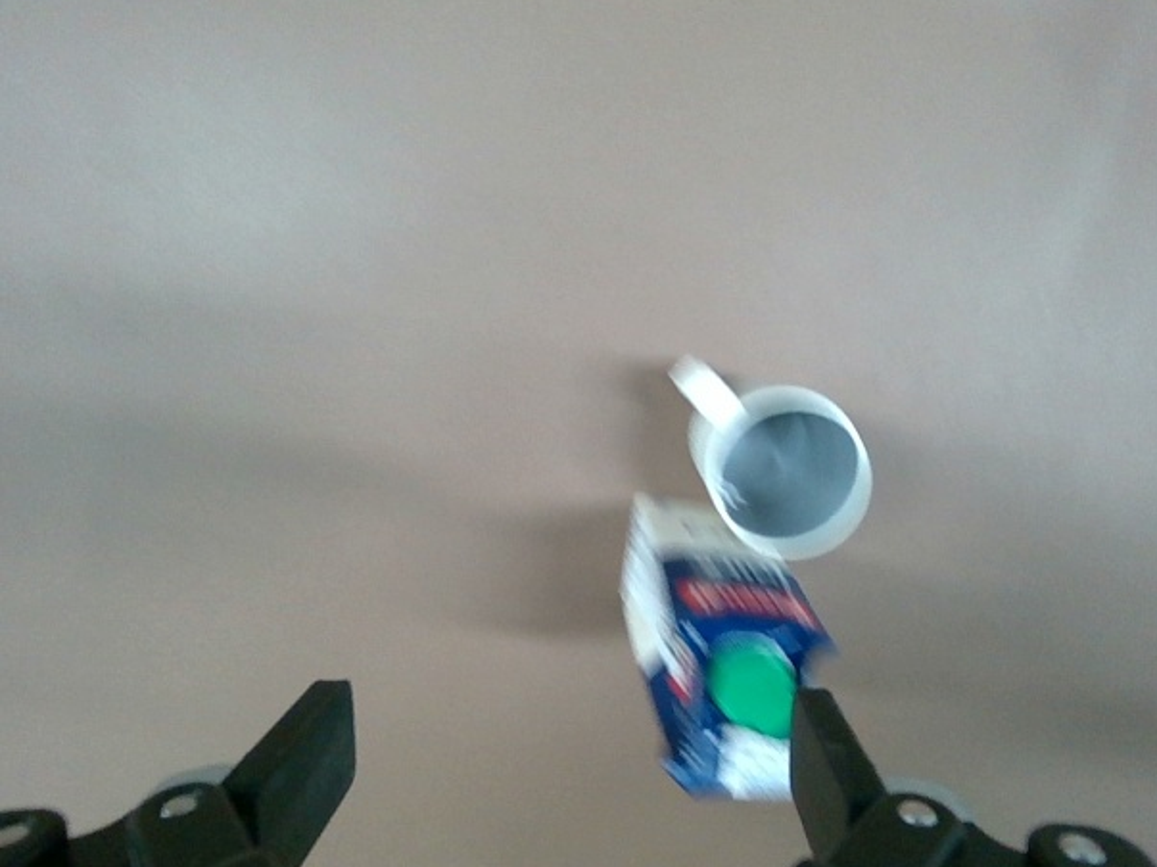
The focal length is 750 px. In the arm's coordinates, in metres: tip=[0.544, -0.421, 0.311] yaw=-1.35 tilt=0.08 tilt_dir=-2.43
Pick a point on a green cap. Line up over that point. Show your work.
Green cap: pixel (753, 678)
Going straight down, the gripper lands at: (585, 469)
Error right in the picture: about 0.065 m
Error up in the picture: about -0.047 m
Picture right, in the arm's axes = (cos(yaw), sin(yaw)) = (cos(-1.35), sin(-1.35)) = (0.219, -0.976)
Picture up, in the arm's axes = (-sin(yaw), cos(yaw)) = (0.976, 0.219)
Move = error right * picture right + error up * picture up = 0.065 * (0.219, -0.976) + (-0.047) * (0.976, 0.219) = (-0.032, -0.074) m
Target = tip + move = (0.544, -0.421) + (-0.032, -0.074) = (0.512, -0.495) m
Distance to move = sqrt((-0.032)^2 + (-0.074)^2) = 0.081 m
Already lined up (within 0.02 m)? 0.081 >= 0.02, so no
